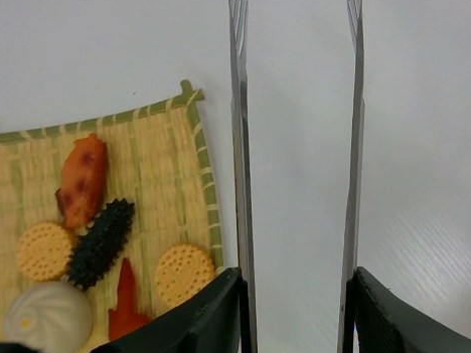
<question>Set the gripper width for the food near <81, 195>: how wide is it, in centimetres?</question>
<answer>About 3.3 centimetres across.</answer>
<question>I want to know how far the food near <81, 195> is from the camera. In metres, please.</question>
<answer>Roughly 0.303 metres.</answer>
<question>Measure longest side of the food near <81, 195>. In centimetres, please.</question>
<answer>About 7.2 centimetres.</answer>
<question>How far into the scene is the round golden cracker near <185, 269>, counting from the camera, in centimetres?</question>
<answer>Around 28.6 centimetres.</answer>
